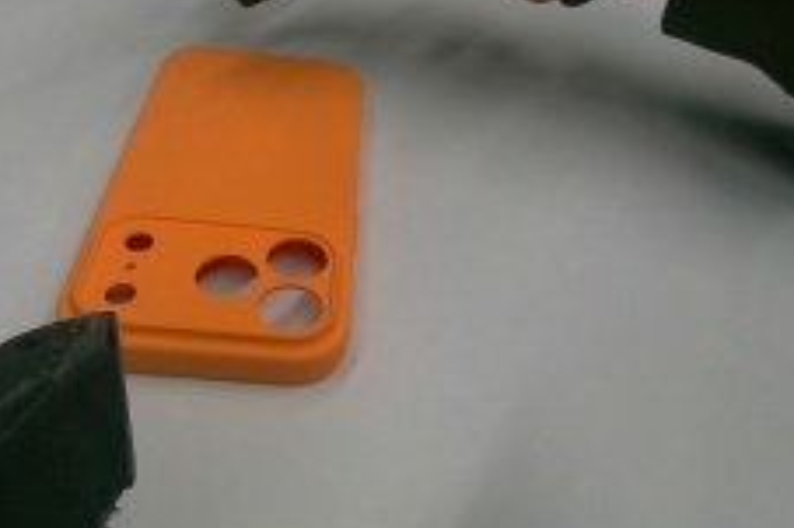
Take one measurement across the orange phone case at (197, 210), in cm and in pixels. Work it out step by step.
True span ~ 7.3 cm
Endpoints: (104, 203), (355, 223)
Span in the image = sqrt((355 - 104)**2 + (223 - 203)**2) = 252 px
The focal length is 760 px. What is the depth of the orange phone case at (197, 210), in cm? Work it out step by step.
Depth = focal length * true span / span in the image = 760 * 7.3 / 252 = 22.0 cm
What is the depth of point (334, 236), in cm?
22.9
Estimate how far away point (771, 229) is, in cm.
28.6
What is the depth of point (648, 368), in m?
0.227
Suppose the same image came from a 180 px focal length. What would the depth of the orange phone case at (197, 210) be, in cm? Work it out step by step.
Depth = focal length * true span / span in the image = 180 * 7.3 / 252 = 5.2 cm
